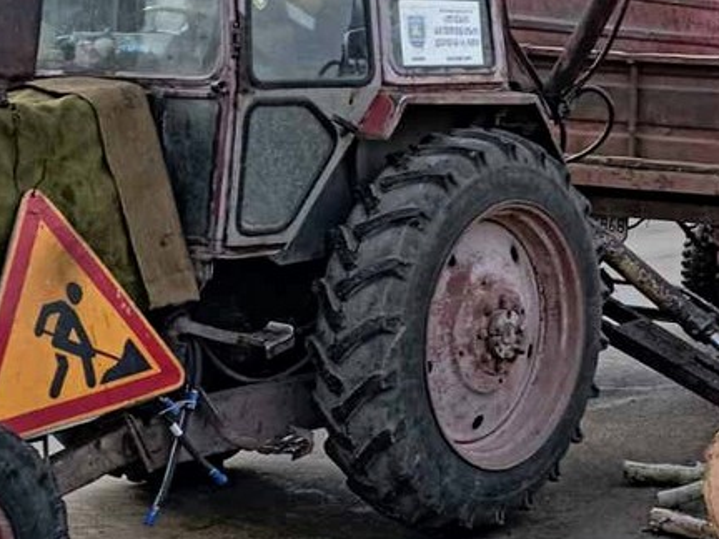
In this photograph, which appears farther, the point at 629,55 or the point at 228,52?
the point at 629,55

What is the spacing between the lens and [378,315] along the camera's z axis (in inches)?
208

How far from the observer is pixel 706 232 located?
8.48 m

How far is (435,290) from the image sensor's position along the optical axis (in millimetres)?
5488

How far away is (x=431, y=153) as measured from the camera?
18.4ft

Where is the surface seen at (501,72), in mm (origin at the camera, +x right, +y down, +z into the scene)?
(547, -760, 6219)

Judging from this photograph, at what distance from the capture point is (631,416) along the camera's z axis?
795 centimetres

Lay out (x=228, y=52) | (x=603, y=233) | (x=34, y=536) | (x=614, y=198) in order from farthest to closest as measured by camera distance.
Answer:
1. (x=614, y=198)
2. (x=603, y=233)
3. (x=228, y=52)
4. (x=34, y=536)

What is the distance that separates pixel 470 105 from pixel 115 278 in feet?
5.68

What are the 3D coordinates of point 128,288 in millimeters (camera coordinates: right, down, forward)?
(-675, 58, 4952)

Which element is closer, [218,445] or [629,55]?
[218,445]

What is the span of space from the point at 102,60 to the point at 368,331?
1.23 m

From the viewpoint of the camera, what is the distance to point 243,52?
5.16 m

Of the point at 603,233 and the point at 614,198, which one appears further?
the point at 614,198

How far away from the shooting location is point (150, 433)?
506 cm

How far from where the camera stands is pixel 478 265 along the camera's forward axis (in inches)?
231

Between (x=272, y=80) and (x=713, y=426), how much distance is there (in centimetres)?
348

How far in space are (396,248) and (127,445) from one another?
106 centimetres

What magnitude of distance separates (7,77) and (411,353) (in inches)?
69.5

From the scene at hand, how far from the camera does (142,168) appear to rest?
5.00 meters

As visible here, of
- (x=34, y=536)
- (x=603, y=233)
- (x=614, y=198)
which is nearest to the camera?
(x=34, y=536)

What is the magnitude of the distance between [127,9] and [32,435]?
59.7 inches

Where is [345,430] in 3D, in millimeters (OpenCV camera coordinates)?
(-43, 525, 5332)
